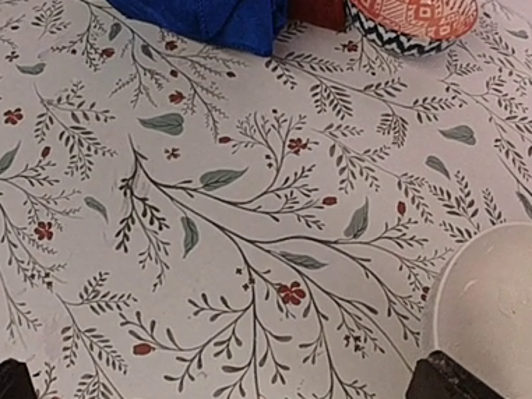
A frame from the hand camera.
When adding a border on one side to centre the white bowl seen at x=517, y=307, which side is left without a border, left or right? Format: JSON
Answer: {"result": "left"}
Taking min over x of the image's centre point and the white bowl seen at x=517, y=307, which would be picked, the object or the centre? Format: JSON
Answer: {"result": "the centre"}
